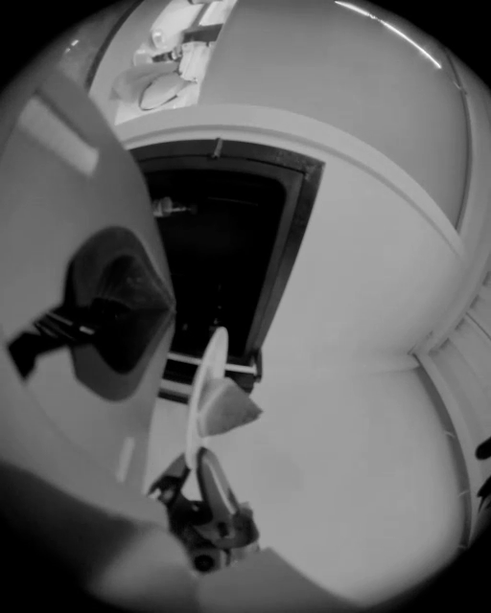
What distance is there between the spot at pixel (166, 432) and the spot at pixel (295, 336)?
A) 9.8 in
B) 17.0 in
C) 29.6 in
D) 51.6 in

C

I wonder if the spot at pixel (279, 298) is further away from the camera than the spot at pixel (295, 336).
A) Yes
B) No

B

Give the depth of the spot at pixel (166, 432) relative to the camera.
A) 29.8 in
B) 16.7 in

B

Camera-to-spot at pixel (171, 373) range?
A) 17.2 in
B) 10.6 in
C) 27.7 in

B

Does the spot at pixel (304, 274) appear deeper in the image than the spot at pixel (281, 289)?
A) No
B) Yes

B

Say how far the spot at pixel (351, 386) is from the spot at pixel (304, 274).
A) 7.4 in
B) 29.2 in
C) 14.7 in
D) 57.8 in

B

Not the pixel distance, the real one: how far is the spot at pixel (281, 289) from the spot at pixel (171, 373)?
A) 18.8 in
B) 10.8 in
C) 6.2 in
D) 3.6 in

B

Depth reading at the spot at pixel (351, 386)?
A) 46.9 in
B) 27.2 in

B

